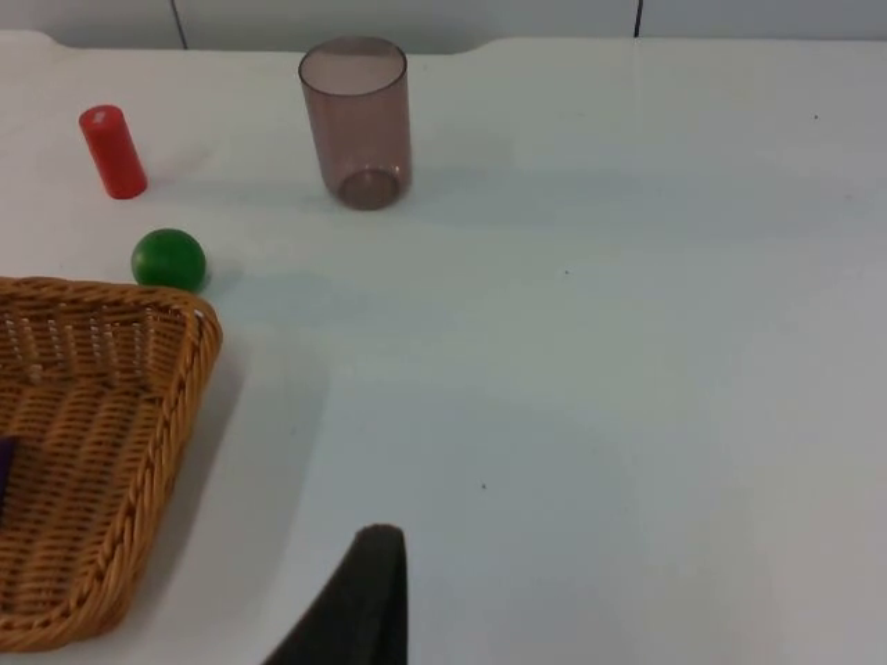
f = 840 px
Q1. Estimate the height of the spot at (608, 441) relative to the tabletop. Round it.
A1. About 0 inches

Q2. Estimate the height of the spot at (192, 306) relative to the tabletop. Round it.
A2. About 3 inches

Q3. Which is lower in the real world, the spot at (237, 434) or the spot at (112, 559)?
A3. The spot at (237, 434)

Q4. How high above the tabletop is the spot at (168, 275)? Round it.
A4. About 1 inch

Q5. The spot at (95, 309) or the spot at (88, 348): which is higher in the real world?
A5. The spot at (95, 309)

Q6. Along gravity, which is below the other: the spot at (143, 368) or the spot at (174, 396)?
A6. The spot at (143, 368)

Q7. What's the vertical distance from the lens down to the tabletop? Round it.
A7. About 15 inches

